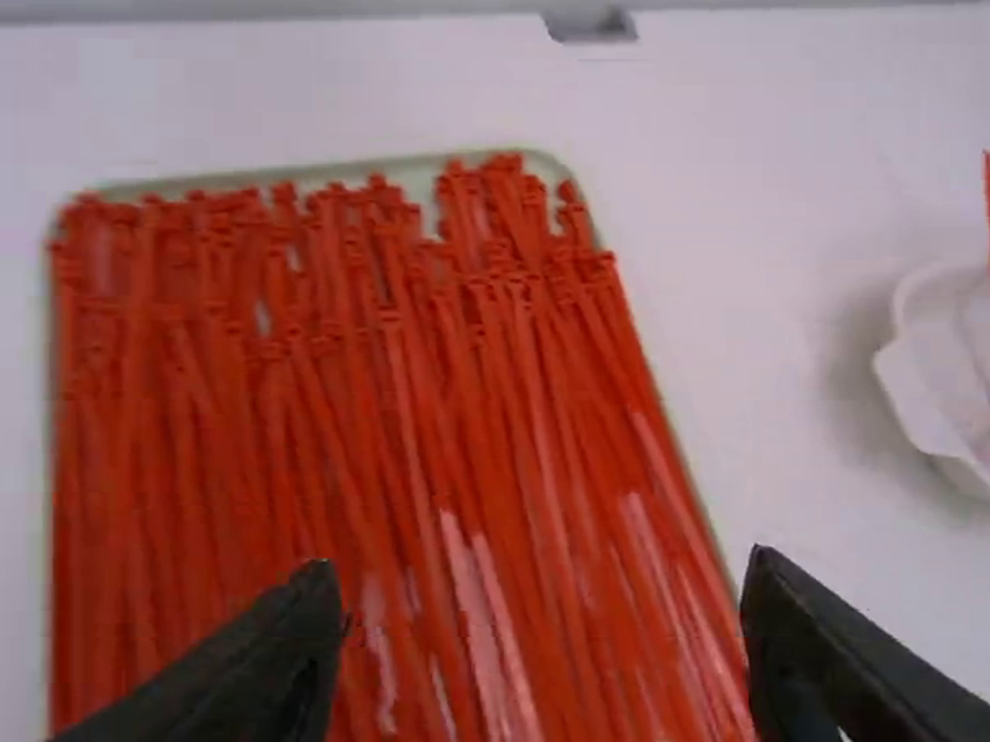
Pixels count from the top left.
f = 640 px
How far is the white dish at 939,371 laterally from where the fingertips are?

I'd say 23.2cm to the right.

how far forward along the gripper's axis is the white dish at 939,371 relative to the finger tips

Estimated 25.6cm.

